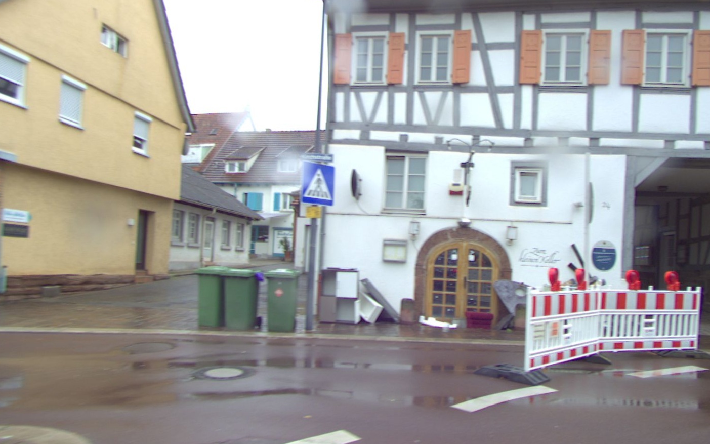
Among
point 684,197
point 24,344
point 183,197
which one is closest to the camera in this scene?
point 24,344

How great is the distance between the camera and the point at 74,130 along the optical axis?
45.3 feet

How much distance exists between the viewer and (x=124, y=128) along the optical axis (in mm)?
15881

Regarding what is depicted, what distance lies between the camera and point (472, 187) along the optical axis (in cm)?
1001

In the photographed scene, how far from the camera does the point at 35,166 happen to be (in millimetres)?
12764

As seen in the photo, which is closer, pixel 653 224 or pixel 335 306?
pixel 335 306

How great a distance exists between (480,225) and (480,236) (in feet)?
0.75

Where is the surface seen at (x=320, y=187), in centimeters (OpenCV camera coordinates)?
(-64, -61, 927)

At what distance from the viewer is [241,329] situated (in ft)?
28.7

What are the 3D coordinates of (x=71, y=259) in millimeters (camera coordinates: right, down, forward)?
(-8044, 1034, 14164)

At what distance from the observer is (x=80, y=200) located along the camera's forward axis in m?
14.4

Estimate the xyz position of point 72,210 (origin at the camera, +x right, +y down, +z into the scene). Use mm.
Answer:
(-7986, -305, 14158)

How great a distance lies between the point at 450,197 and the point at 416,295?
7.24 ft

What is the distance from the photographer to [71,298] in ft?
42.6

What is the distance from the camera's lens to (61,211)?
13752 millimetres

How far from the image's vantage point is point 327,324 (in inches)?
383

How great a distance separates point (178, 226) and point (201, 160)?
2290cm

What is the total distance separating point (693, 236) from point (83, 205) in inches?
709

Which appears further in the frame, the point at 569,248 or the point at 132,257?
the point at 132,257

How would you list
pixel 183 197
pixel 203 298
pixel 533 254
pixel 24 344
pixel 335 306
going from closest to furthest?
pixel 24 344, pixel 203 298, pixel 335 306, pixel 533 254, pixel 183 197

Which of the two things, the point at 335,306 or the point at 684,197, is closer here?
the point at 335,306

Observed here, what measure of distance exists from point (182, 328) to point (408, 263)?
16.2 ft

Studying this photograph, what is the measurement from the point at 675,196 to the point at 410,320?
11214mm
